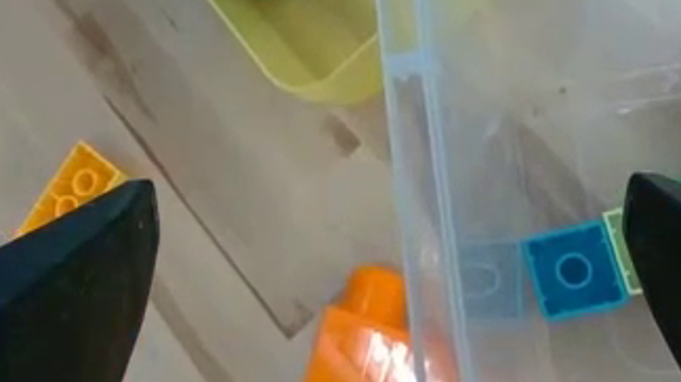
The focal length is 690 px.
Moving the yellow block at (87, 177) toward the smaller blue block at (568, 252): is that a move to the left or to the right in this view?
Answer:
Right.
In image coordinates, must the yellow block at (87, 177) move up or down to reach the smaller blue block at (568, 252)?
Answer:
Down.
